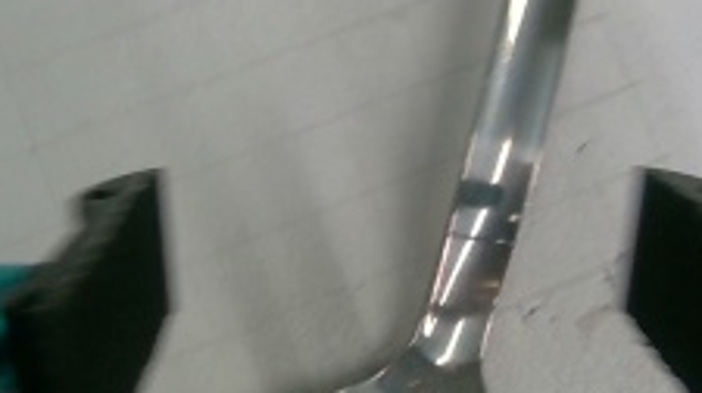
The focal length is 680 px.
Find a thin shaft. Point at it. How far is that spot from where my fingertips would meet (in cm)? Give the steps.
Where the fingertips would meet: at (381, 225), depth ≈ 11.2 cm
Thin shaft: at (510, 132), depth ≈ 16.8 cm
Ahead = object depth - fingertip depth = 16.8 - 11.2 = 5.6 cm
Right of the fingertips ≈ 3.6 cm
Down from the fingertips ≈ -2.0 cm
Straight-line distance = √(ahead² + right² + down²) = √(5.6² + 3.6² + (-2.0)²) = 7.0 cm
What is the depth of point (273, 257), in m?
0.164
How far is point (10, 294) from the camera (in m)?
0.070
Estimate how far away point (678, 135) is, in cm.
17.1
